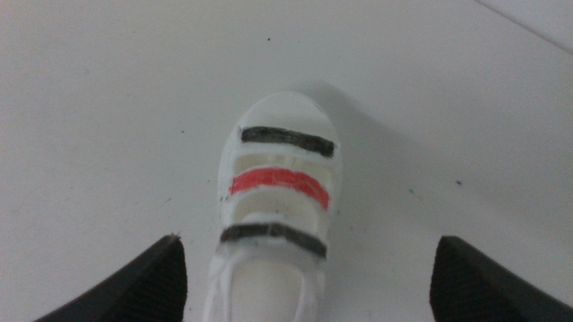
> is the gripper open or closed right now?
it's open, with its two fingers spread apart.
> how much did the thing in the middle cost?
can't tell from the photo
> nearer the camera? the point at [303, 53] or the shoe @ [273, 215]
shoe @ [273, 215]
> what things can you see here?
a white shoe with black and red stripes on a pale surface, plus two dark gripper fingers.
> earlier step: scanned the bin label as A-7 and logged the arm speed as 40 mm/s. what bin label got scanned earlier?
the bin label was A-7.
